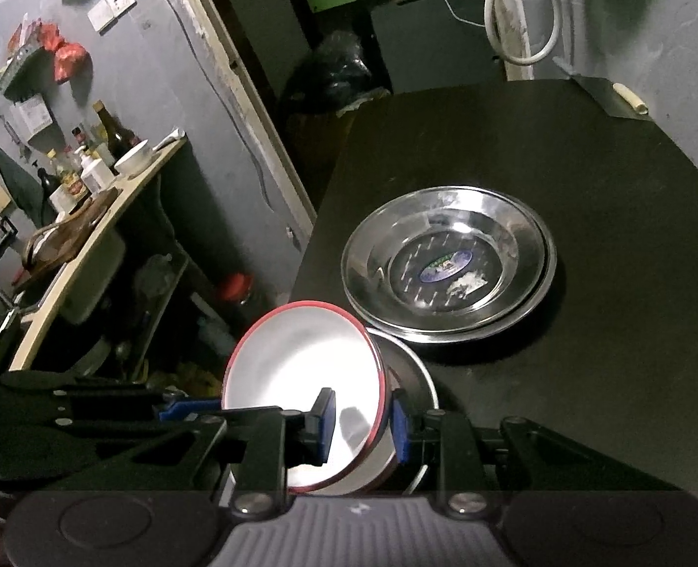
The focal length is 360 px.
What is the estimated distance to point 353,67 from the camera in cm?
159.2

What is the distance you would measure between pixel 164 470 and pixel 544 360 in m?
0.232

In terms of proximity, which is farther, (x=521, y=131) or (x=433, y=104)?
(x=433, y=104)

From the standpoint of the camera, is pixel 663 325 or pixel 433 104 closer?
pixel 663 325

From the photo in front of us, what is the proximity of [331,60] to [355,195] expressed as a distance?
1.590m

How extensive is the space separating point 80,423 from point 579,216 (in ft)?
1.258

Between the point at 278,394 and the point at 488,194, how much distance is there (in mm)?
238

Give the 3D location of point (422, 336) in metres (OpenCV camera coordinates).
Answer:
(0.047, 0.034, 0.230)

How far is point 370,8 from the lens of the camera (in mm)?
1556

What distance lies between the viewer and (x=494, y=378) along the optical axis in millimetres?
223

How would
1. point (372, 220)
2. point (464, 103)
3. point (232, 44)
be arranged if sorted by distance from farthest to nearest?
point (232, 44), point (464, 103), point (372, 220)

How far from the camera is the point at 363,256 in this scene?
11.98 inches

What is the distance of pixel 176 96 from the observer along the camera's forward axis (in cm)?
88.9

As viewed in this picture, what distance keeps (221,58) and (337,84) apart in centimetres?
91.5

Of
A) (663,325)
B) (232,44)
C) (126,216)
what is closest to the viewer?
(663,325)

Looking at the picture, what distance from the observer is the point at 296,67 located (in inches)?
67.73

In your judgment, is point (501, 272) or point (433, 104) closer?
point (501, 272)

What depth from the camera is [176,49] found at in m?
0.774

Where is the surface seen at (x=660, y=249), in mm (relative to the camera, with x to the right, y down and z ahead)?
(275, -36, 236)

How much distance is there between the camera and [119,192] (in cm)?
85.9

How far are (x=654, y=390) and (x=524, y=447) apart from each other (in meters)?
0.193

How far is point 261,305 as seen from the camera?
1.362m

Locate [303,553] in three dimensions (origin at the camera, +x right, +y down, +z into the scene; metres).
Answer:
(-0.007, 0.038, 0.041)
